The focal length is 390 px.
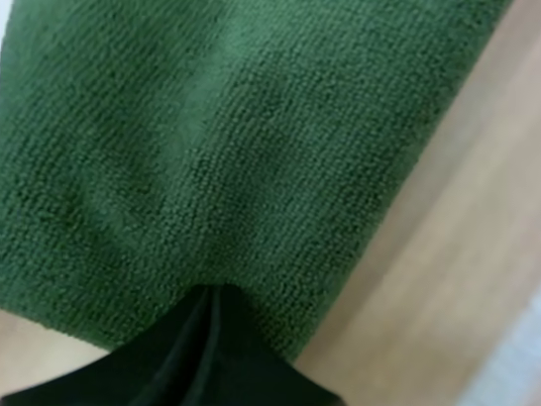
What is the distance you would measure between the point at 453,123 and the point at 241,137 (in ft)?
0.22

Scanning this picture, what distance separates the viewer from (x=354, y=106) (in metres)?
0.10

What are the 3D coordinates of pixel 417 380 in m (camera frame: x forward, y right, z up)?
(0.115, 0.043, -0.053)

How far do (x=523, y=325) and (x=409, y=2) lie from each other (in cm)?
9.4

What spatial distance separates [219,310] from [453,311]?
0.230ft

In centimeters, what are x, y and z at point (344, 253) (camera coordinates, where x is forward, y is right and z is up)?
(10.4, 2.0, -1.3)

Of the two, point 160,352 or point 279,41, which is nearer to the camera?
point 160,352

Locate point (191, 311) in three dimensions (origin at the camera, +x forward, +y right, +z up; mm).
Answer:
(92, -19, -26)

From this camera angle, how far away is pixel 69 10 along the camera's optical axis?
0.351ft

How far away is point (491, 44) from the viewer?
12.2 cm

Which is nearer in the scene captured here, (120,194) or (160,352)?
(160,352)

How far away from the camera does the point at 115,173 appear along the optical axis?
0.11 metres

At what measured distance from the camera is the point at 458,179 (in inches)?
4.69

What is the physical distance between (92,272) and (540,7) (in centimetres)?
15.6

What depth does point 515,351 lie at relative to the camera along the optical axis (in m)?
0.11

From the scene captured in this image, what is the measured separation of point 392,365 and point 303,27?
0.334 feet

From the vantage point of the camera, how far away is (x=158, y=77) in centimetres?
11.2

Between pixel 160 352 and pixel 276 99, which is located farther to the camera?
pixel 276 99

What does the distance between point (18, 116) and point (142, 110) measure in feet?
0.11

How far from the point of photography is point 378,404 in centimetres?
11.6

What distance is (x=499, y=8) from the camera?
9.9cm
